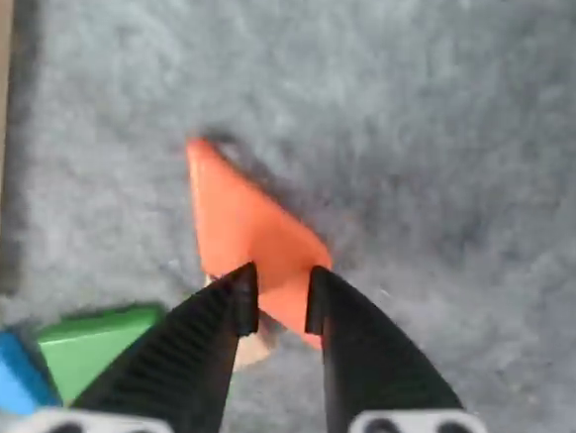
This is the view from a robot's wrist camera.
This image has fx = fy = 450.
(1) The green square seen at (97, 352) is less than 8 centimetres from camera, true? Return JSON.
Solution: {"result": false}
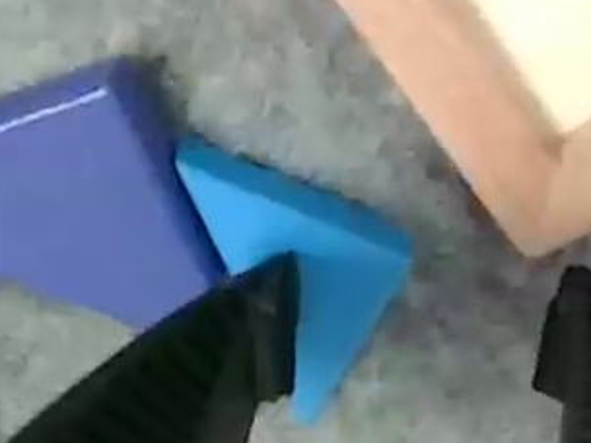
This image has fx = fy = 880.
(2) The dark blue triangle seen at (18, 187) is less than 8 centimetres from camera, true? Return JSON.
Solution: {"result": false}
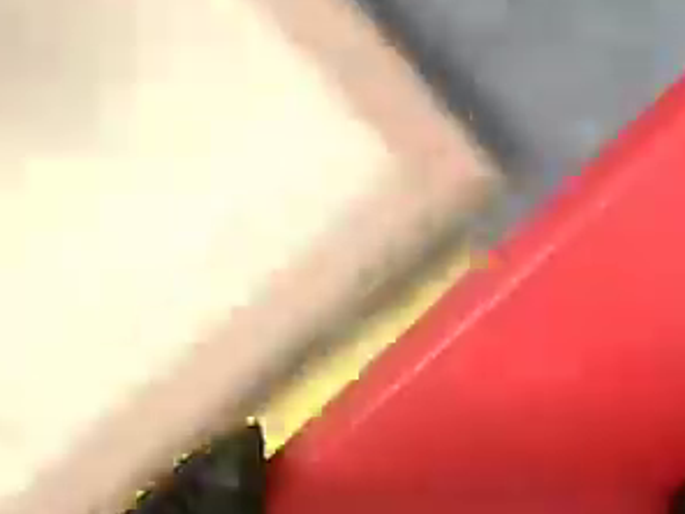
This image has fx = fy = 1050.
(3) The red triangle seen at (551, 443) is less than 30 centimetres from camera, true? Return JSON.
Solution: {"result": true}
